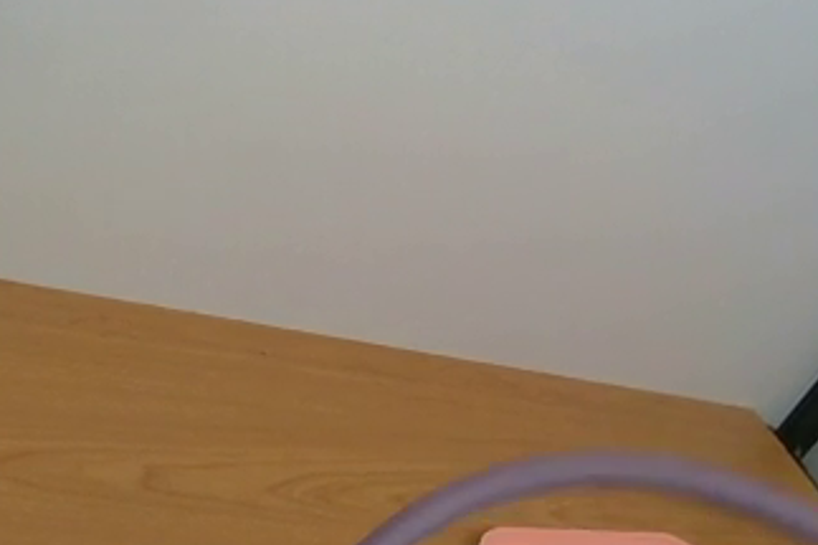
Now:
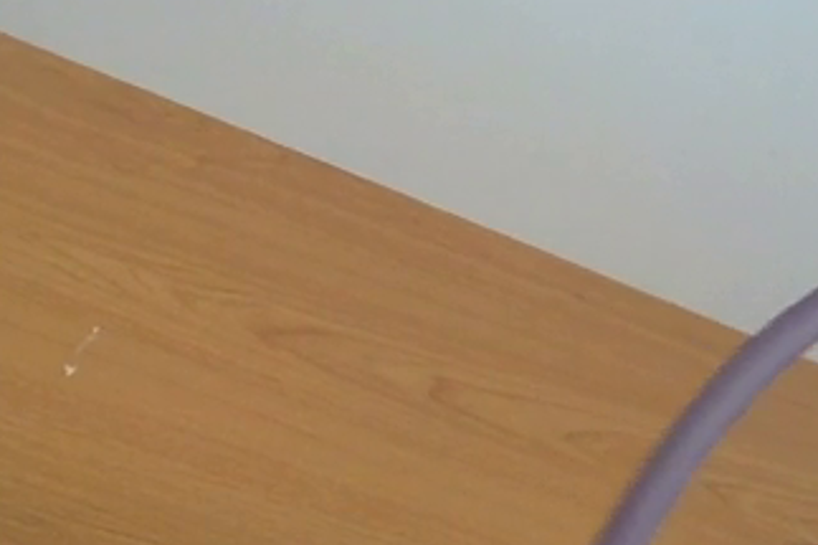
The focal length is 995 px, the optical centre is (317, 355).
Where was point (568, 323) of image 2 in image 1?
[255, 382]
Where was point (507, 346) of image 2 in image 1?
[204, 419]
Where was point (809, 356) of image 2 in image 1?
[465, 357]
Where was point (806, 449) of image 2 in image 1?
[472, 443]
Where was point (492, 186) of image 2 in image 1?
[166, 273]
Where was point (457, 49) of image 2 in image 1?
[105, 164]
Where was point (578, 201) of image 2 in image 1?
[244, 271]
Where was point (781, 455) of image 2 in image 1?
[452, 454]
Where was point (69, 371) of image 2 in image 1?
out of view
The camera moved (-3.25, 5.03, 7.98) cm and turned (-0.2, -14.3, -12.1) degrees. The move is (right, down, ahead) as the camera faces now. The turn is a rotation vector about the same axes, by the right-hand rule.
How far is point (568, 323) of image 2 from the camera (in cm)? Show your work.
Same point in image 1: (255, 382)
Lens distortion: small
With the camera's turn undone = (255, 382) rotated by (0.2, 14.3, 12.1) degrees = (500, 392)
Disparity in y = 392 - 323 = 69 px
Pixels from centre = 392 - 355 = 37 px
Depth = (focal length * move down - pixels from centre * move ahead) / disparity = (995 * 5.03 - 37 * 7.98) / 69 = (5004.85 - 295.26) / 69 = 4709.59 / 69 = 68.3 cm
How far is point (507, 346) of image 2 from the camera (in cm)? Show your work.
Same point in image 1: (204, 419)
Lens distortion: small
With the camera's turn undone = (204, 419) rotated by (0.2, 14.3, 12.1) degrees = (441, 417)
Disparity in y = 417 - 346 = 71 px
Pixels from centre = 417 - 355 = 62 px
Depth = (focal length * move down - pixels from centre * move ahead) / disparity = (995 * 5.03 - 62 * 7.98) / 71 = (5004.85 - 494.76) / 71 = 4510.09 / 71 = 63.5 cm
